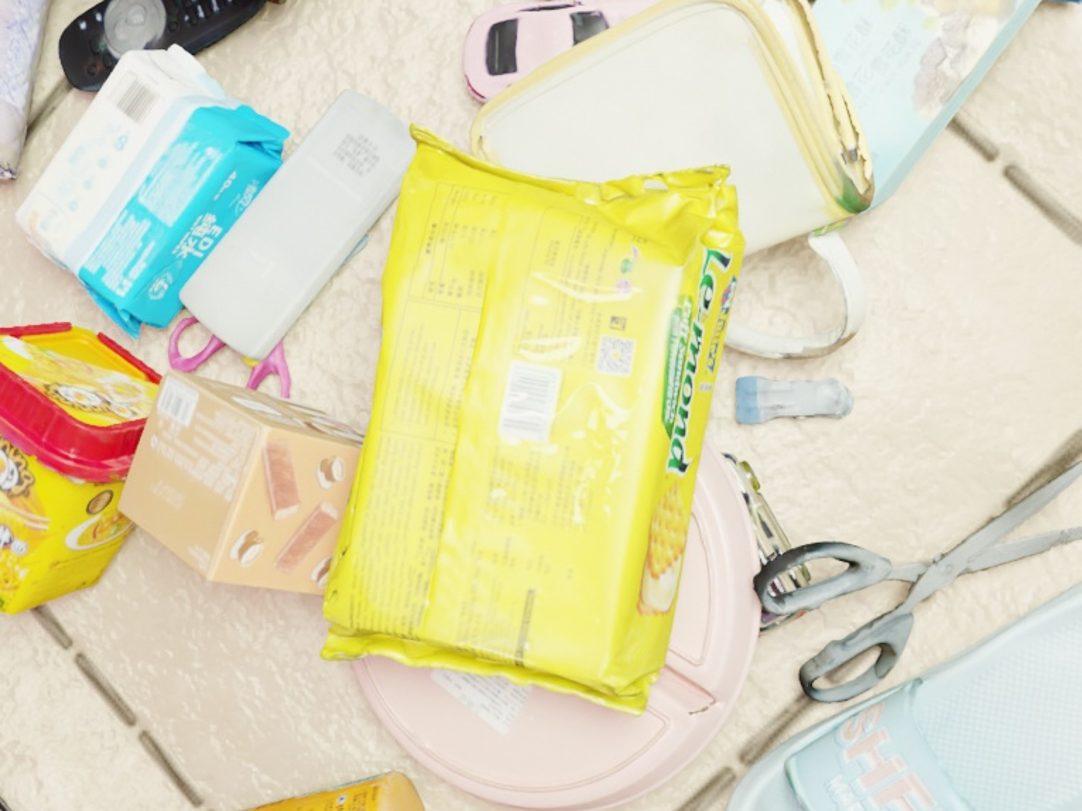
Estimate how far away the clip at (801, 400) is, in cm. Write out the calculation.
Opposite edges: (735, 400), (853, 400)
Real span across the view ≈ 5.7 cm
Span in the image = 853 - 735 = 118 px
Focal length ≈ 1300 px
Distance from the camera = focal length * real span / span in the image = 1300 * 5.7 / 118 = 62.8 cm
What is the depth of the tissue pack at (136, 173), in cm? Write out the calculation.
Opposite edges: (220, 86), (82, 284)
Real span across the view ≈ 13.0 cm
Span in the image = sqrt((220 - 82)^2 + (284 - 86)^2) = 241 px
Distance from the camera = focal length * real span / span in the image = 1300 * 13.0 / 241 = 70.1 cm
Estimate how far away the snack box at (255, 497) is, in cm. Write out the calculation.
Opposite edges: (133, 457), (343, 514)
Real span across the view ≈ 10.8 cm
Span in the image = sqrt((343 - 133)^2 + (514 - 457)^2) = 218 px
Distance from the camera = focal length * real span / span in the image = 1300 * 10.8 / 218 = 64.4 cm
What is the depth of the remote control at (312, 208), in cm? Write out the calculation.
Opposite edges: (393, 114), (214, 335)
Real span across the view ≈ 15.1 cm
Span in the image = sqrt((393 - 214)^2 + (335 - 114)^2) = 284 px
Distance from the camera = focal length * real span / span in the image = 1300 * 15.1 / 284 = 69.1 cm
